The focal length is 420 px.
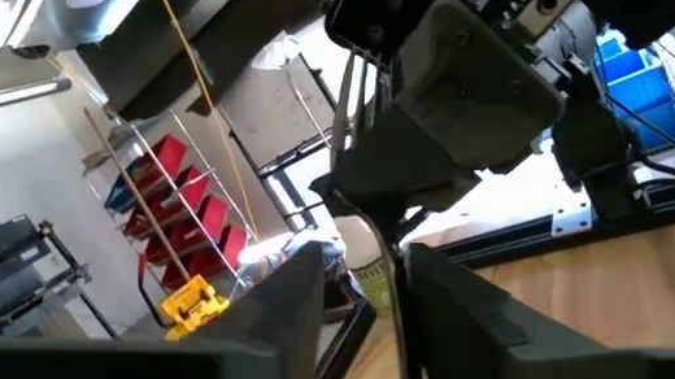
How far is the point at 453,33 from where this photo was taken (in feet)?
0.480

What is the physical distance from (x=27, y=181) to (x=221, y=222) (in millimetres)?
1753

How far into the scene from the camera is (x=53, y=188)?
3.731 m

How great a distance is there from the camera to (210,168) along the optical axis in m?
3.810

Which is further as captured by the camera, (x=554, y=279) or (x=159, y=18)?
(x=159, y=18)

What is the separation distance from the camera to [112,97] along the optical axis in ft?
13.696

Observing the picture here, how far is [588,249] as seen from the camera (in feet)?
1.765

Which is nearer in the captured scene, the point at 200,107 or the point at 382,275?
the point at 382,275

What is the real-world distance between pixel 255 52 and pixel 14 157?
233.9 cm

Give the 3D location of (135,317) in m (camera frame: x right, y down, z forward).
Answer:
(-1.872, 1.184, 3.827)

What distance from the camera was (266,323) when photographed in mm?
63

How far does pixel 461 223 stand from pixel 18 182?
13.421 feet

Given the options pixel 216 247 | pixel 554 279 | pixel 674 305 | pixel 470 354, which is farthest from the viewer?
pixel 216 247

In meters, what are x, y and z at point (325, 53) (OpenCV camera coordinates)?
(-0.098, -1.045, 3.234)

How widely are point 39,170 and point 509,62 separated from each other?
4497 mm

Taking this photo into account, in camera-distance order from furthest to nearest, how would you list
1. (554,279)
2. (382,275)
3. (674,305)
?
(382,275)
(554,279)
(674,305)

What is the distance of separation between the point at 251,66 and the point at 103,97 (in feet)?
5.959

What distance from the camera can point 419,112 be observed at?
15.1 centimetres

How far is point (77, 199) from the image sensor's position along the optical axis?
3.835 m

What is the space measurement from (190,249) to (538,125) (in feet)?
12.245

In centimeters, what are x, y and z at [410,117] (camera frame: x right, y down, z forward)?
(2.5, -2.5, 14.7)

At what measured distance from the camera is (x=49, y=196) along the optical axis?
3.686m

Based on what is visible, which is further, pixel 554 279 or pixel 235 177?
pixel 235 177
